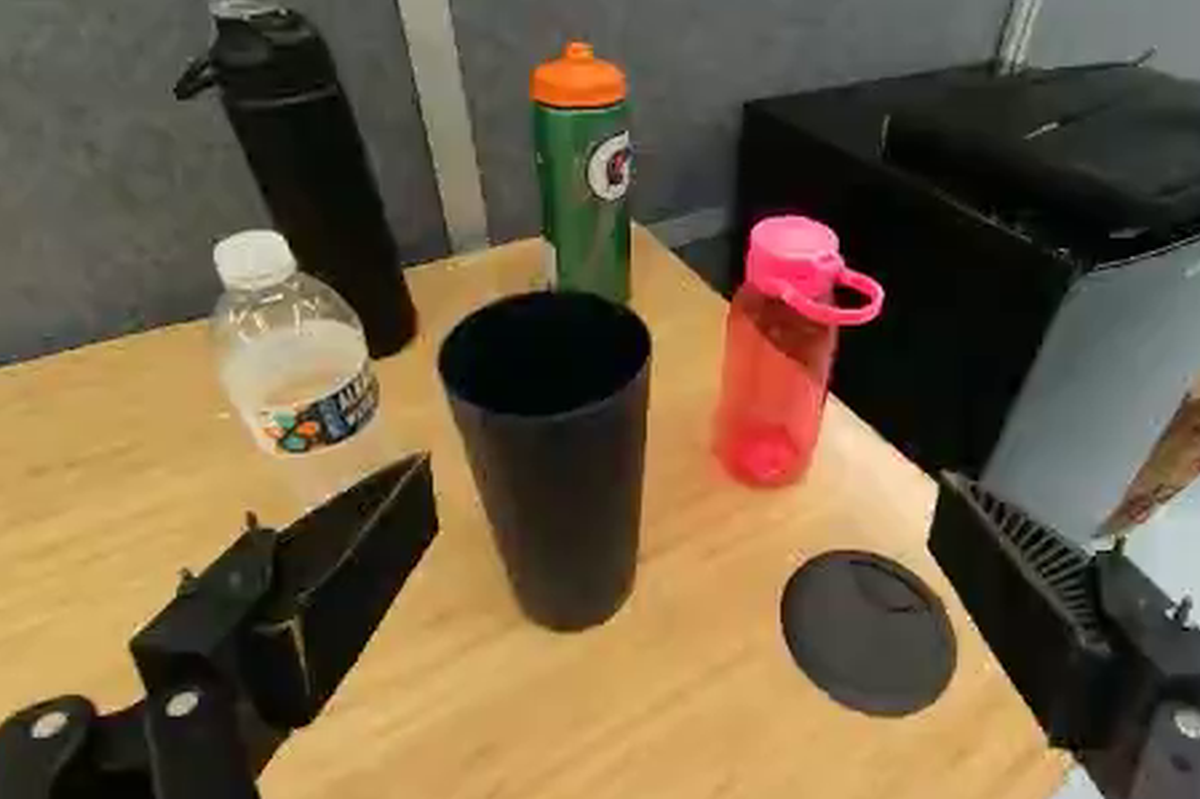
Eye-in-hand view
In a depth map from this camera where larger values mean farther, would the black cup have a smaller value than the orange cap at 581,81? yes
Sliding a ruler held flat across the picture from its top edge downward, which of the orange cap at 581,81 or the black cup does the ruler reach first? the orange cap
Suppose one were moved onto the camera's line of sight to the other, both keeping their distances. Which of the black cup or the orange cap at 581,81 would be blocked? the orange cap
